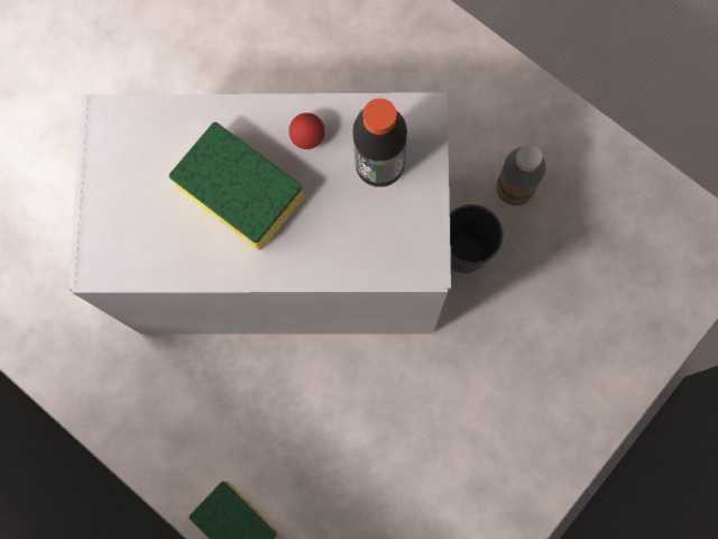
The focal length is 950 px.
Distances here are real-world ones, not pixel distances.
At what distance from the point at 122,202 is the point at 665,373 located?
2.322 ft

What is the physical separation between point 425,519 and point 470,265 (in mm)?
322

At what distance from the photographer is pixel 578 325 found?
1.226 m

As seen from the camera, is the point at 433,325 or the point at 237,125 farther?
the point at 433,325

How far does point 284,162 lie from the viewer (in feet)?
3.230

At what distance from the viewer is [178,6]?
52.65 inches

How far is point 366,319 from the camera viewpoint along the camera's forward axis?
111.8 centimetres

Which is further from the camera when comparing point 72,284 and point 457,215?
point 457,215

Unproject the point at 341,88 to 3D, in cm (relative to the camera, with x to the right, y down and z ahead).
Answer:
(-2.4, -25.0, 130.5)

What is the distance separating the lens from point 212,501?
1.158m

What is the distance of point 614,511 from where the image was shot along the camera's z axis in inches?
67.32

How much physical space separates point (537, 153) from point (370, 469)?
44.5cm

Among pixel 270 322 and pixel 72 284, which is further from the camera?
pixel 270 322

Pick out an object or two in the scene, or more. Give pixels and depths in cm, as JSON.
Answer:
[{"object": "sponge", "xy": [237, 185], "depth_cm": 94.1}, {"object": "bottle", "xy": [521, 175], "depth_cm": 116.7}]

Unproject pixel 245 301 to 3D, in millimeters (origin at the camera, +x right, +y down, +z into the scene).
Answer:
(-121, 34, 1006)

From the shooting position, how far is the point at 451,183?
127.2 centimetres

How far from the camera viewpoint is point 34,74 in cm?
132.0

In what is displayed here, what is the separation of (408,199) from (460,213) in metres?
0.214
